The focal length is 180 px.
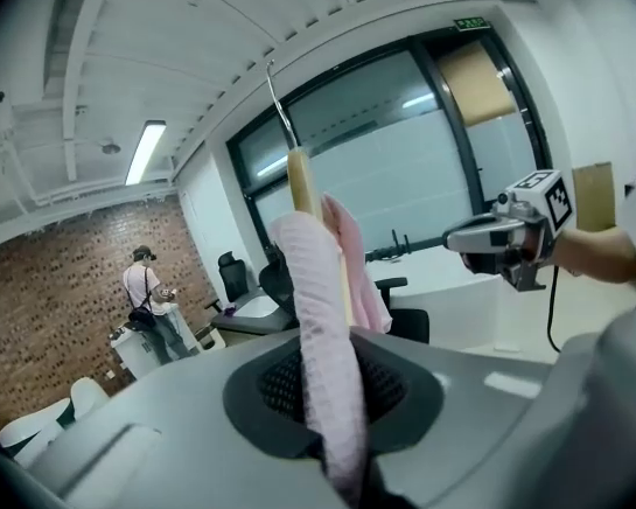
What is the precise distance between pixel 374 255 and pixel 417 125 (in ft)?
4.521

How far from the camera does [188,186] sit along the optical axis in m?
2.424

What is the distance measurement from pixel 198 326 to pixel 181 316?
69.2 cm

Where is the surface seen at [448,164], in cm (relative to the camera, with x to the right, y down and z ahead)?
(120.4, -82.7, 126.2)

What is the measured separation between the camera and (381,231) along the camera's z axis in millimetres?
1794

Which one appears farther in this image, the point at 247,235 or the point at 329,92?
the point at 247,235

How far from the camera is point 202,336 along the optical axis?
250.1 centimetres

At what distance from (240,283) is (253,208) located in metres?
1.031

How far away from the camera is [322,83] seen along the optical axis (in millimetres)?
1442

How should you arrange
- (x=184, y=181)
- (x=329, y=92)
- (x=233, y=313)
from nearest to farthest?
(x=233, y=313) → (x=329, y=92) → (x=184, y=181)

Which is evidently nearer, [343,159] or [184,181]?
[343,159]

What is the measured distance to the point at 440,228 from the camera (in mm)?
1513

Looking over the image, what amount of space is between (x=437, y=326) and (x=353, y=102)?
2166mm

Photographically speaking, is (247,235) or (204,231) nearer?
(247,235)

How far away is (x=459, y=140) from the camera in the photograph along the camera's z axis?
1091mm

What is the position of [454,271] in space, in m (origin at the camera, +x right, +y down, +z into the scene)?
(0.936, 0.131, 1.022)

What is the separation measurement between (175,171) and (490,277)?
3946 mm

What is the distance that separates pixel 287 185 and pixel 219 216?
1070mm

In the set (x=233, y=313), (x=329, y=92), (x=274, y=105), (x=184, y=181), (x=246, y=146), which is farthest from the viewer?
(x=184, y=181)

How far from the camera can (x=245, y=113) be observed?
1.694 meters

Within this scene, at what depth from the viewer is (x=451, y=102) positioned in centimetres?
97.8

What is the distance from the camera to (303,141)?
1.831 metres

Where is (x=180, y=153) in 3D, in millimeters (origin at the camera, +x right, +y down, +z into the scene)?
(-2153, -1506, 2103)
